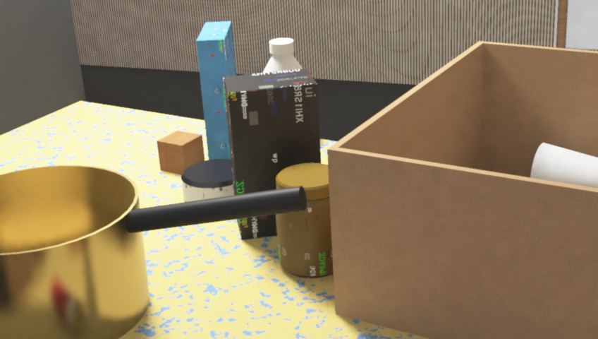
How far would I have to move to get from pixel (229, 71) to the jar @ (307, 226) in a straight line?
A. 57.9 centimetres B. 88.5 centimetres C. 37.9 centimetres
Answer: C
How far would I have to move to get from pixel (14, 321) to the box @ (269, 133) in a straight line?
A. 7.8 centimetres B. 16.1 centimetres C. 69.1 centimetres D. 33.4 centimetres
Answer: D
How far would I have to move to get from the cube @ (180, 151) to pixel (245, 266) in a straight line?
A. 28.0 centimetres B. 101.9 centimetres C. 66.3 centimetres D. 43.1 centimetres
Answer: A
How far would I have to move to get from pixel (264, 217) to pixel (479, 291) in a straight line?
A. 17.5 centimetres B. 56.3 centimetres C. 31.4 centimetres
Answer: C
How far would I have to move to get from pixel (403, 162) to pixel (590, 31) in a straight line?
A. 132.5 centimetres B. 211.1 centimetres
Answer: B
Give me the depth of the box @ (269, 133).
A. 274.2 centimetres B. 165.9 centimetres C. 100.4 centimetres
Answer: C
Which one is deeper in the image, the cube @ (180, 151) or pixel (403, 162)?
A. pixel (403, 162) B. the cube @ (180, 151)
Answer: B
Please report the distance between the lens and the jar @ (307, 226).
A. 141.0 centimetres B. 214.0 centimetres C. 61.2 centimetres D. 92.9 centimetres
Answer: D
